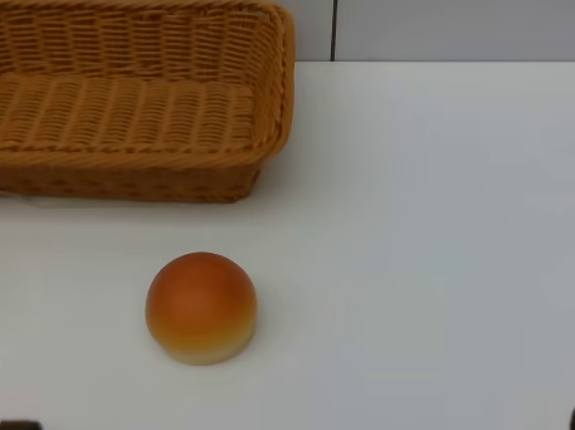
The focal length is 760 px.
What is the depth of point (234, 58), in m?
0.60
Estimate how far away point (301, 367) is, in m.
0.45
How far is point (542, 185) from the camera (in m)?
0.56
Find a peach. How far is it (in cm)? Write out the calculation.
Pixel: (200, 307)
Endpoints: (146, 308), (257, 308)
Apparent span = 257 - 146 = 111 px
Physical span ~ 6.1 cm
Distance = focal length * physical span / apparent span = 760 * 6.1 / 111 = 41.8 cm
